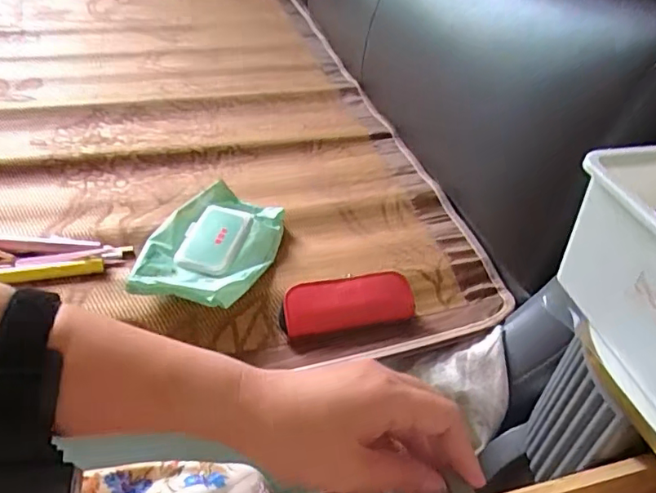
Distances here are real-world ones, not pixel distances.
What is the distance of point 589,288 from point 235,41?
105.7cm

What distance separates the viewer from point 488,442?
518 millimetres

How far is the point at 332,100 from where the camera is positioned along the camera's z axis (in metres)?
0.979

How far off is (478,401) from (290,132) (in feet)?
1.765

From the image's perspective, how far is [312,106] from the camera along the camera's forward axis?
95.7 centimetres

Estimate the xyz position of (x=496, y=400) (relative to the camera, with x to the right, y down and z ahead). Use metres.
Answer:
(0.166, 0.152, 0.530)

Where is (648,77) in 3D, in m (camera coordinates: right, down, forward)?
(0.273, -0.144, 0.458)

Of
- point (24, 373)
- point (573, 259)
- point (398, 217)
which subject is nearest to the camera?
point (24, 373)

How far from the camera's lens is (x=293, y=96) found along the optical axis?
3.201 feet

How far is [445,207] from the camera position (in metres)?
0.731

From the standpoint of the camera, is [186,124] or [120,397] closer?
[120,397]

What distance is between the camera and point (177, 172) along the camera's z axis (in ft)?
2.567

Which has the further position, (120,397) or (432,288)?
(432,288)

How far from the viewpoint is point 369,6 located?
85.7cm

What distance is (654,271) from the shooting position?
12.12 inches

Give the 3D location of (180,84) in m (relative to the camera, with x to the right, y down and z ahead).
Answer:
(-0.281, -0.309, 1.026)

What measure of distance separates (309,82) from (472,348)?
25.99 inches

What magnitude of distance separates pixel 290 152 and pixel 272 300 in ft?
1.027

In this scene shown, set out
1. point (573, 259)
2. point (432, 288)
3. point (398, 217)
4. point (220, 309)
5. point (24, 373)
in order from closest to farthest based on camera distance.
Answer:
point (24, 373), point (573, 259), point (220, 309), point (432, 288), point (398, 217)

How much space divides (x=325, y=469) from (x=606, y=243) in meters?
0.227

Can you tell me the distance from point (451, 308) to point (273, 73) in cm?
68.4

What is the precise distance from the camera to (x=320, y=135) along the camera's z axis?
89.9cm

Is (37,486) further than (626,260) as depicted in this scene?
No
